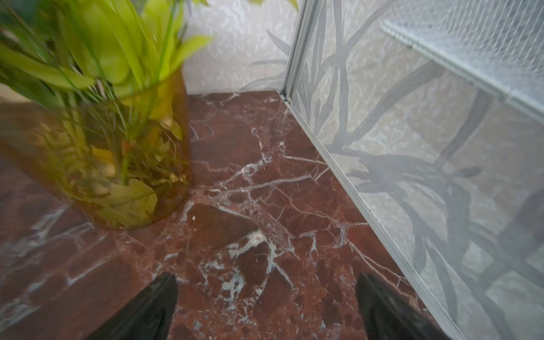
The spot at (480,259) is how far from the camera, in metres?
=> 0.241 metres
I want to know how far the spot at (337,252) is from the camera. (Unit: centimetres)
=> 26.2 centimetres
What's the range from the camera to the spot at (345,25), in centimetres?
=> 35.9 centimetres
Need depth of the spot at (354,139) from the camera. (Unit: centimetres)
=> 38.4 centimetres
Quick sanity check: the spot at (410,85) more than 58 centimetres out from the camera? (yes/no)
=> No
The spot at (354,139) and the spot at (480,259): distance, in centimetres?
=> 23.7 centimetres
